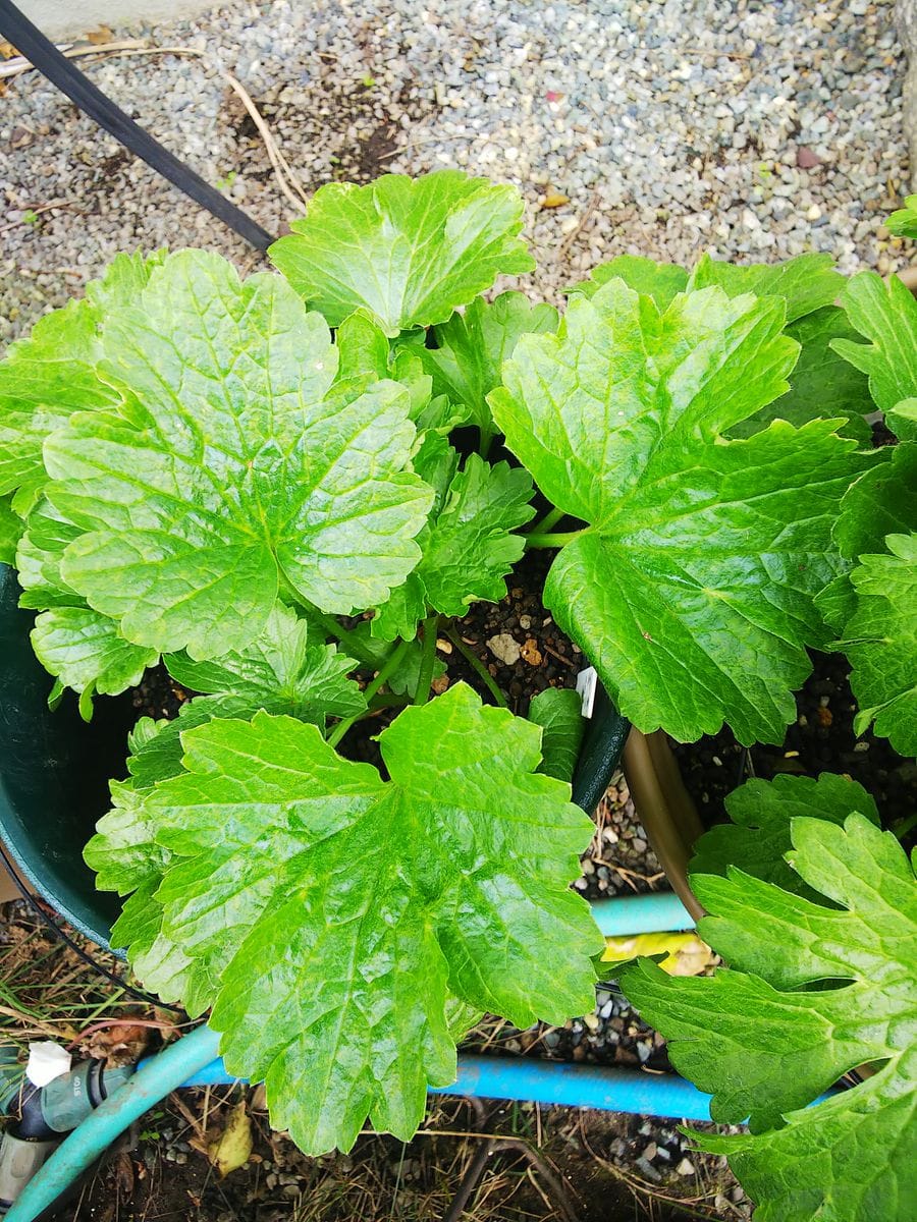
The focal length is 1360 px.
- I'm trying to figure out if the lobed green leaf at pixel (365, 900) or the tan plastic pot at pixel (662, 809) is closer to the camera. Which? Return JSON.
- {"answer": "lobed green leaf"}
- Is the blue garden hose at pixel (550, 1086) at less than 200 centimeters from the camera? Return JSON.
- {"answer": true}
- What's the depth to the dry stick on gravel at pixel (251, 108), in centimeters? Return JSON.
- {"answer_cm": 91.2}
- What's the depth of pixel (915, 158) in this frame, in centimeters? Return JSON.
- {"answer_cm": 85.2}
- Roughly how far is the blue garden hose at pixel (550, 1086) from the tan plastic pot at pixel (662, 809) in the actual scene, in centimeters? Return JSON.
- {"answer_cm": 23.1}
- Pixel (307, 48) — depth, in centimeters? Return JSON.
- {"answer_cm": 92.6}
